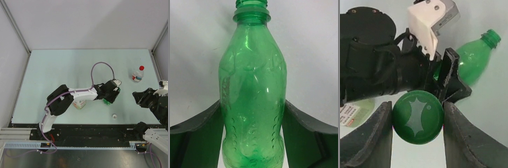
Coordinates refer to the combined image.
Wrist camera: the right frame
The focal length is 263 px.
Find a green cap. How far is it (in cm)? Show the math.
Position in the image: (417, 119)
Edge pixels: (418, 90), (418, 144)
Apparent span = 144 - 90 = 54 px
Actual span ≈ 2.9 cm
Depth = focal length × actual span / apparent span = 263 × 2.9 / 54 = 14.1 cm
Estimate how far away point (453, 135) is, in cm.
10.9
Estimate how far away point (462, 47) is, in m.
0.42
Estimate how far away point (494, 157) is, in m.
0.07
